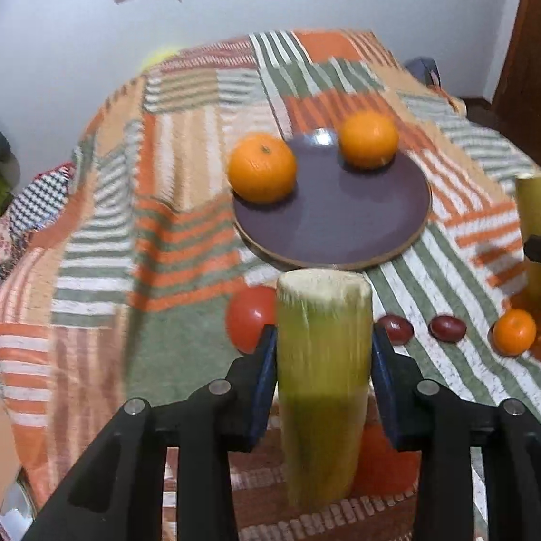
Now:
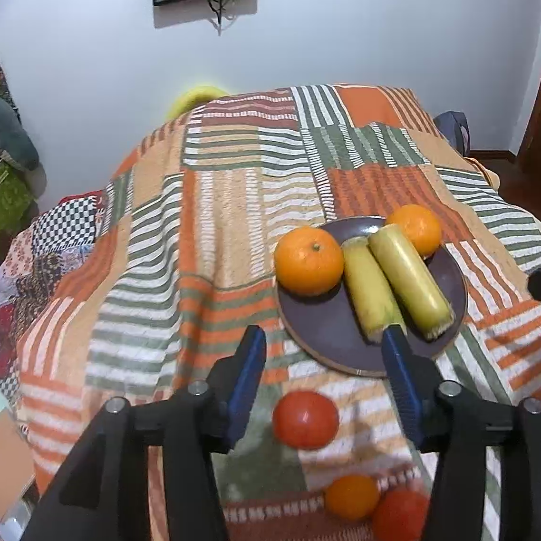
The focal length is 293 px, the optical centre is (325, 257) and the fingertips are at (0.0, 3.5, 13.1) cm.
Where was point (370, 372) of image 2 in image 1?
[330, 267]
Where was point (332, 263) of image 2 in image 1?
[284, 165]
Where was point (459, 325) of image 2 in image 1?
[424, 222]
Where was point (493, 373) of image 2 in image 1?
[467, 270]
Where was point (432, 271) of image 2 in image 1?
[392, 173]
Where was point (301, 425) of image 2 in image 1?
[254, 322]
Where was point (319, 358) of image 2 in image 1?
[276, 258]
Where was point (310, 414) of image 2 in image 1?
[264, 309]
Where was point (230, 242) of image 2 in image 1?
[189, 170]
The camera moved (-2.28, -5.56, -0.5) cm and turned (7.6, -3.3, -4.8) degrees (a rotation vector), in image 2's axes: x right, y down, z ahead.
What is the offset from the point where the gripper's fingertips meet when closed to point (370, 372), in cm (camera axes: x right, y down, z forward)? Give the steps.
Same point in image 1: (330, 267)
Lens distortion: too large to triangulate
Estimated depth ≈ 22.4 cm
Right of the camera ≈ 3.6 cm
Down from the camera ≈ 9.3 cm
Offset = (right, down, depth) - fingertips = (3.6, 9.3, 22.4) - (0.0, 3.5, 13.1) = (3.6, 5.8, 9.3) cm
Between the fingers? no
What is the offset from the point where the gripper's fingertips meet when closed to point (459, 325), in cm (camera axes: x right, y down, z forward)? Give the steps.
Same point in image 1: (424, 222)
Lens distortion: too large to triangulate
Estimated depth ≈ 25.0 cm
Right of the camera ≈ 12.6 cm
Down from the camera ≈ 6.4 cm
Offset = (right, down, depth) - fingertips = (12.6, 6.4, 25.0) - (0.0, 3.5, 13.1) = (12.6, 2.9, 11.9) cm
Between the fingers? no
